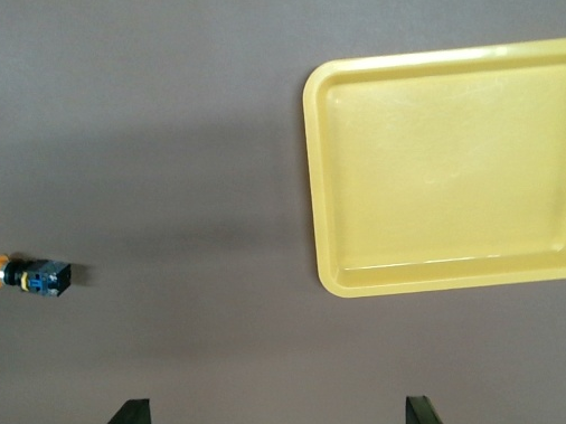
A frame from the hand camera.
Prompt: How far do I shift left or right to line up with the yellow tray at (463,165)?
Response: right 19.0 cm

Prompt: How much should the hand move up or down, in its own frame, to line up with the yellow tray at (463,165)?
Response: up 11.5 cm

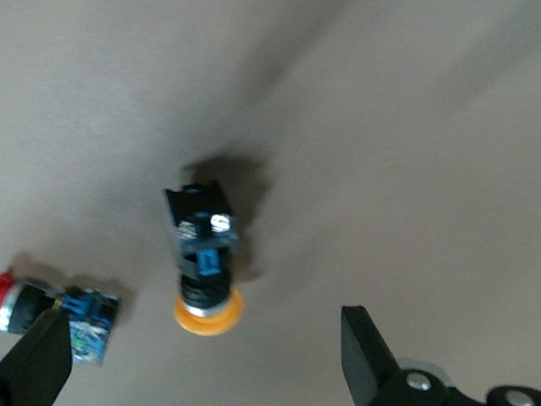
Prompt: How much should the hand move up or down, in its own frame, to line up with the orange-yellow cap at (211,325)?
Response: down 4.7 cm

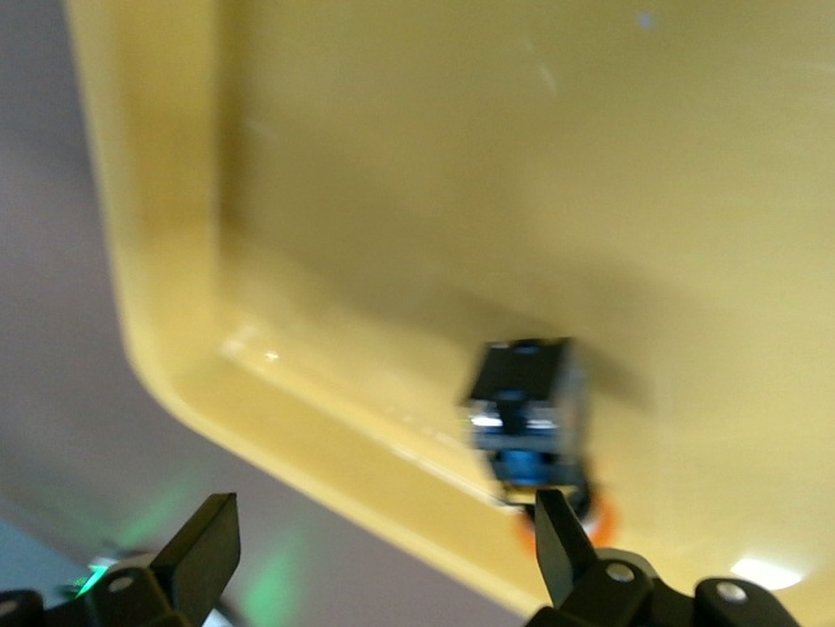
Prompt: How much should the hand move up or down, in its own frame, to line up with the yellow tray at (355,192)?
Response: up 9.9 cm

